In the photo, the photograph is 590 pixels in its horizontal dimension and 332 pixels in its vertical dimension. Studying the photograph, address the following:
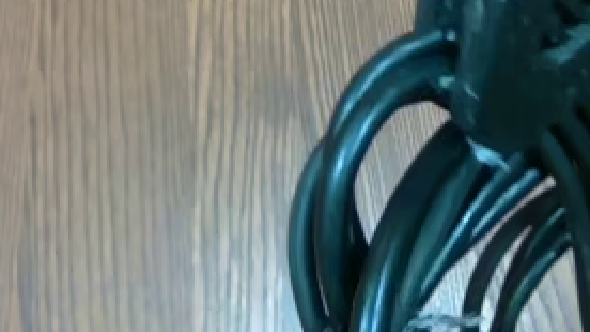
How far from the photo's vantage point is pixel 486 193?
0.355 ft

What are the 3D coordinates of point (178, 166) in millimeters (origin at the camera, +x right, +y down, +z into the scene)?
(-72, -1, 456)

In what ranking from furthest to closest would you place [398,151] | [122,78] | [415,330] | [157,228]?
[122,78]
[157,228]
[398,151]
[415,330]

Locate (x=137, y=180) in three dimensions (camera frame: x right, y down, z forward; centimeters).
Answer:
(-9.8, 0.9, 46.2)

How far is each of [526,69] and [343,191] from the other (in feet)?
0.105

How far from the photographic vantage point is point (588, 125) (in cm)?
10.9

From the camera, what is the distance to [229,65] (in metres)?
0.466

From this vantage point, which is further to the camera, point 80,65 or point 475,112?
point 80,65

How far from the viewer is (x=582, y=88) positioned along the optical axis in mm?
102

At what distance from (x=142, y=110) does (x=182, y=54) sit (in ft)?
0.150

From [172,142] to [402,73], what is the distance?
0.372 m

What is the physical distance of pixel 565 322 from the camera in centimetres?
35.4

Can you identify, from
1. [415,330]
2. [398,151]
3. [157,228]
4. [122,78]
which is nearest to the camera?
[415,330]

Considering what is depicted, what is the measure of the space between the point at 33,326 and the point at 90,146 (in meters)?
0.116

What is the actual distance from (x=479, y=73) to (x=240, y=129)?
358mm

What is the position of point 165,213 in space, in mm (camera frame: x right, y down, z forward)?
(-78, 28, 449)

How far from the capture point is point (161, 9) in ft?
1.634

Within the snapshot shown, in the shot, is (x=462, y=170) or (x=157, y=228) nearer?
(x=462, y=170)

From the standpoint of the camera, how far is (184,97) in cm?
47.0

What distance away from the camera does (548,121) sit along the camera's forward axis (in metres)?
0.105

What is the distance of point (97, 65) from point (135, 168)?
3.40 inches

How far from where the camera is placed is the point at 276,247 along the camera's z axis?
0.418 meters

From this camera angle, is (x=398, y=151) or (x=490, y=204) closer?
(x=490, y=204)
